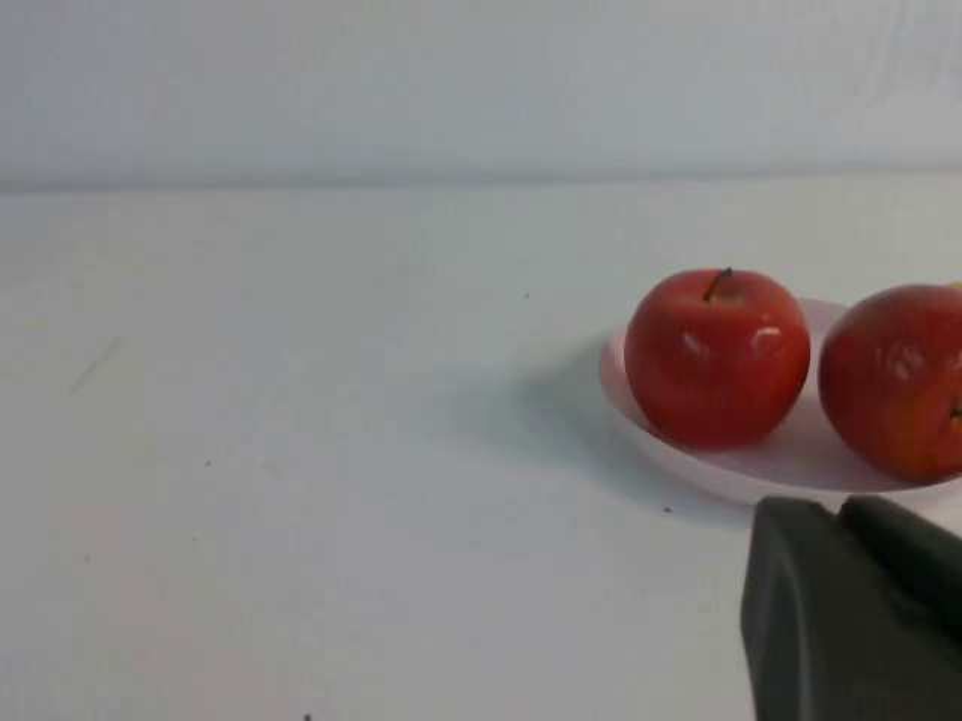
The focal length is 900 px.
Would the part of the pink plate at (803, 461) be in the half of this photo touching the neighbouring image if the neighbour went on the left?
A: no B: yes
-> A
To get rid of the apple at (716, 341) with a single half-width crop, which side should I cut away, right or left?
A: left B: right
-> B
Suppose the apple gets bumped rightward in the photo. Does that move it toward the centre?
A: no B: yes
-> A
